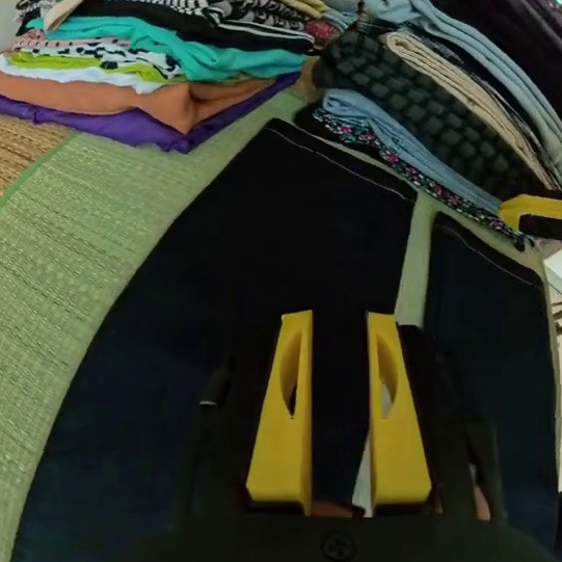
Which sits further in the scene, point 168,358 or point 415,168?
point 415,168

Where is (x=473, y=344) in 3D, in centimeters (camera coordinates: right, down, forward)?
(24.0, 7.5, 30.9)

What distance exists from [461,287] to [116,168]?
49.0 centimetres

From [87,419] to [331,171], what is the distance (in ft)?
1.357

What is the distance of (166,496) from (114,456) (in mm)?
54

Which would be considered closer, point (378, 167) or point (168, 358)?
point (168, 358)

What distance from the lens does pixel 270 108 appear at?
0.490 metres

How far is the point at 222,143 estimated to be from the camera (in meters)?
0.413

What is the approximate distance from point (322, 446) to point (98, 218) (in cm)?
33.7

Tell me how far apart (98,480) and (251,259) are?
25.3 cm

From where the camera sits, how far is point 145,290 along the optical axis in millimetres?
277

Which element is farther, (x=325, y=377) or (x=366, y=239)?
(x=366, y=239)

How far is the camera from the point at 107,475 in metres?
0.187

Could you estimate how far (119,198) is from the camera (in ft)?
1.077

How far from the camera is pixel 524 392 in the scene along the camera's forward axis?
0.931ft

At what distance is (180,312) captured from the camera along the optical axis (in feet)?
0.886

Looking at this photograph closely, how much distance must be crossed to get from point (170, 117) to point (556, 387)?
66.4 cm

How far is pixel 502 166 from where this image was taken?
13.86 inches

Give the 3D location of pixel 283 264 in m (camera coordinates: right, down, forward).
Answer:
(0.002, -0.018, 0.318)

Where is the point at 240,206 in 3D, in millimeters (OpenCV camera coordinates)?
(-49, -88, 348)

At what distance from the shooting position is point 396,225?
38.7 centimetres
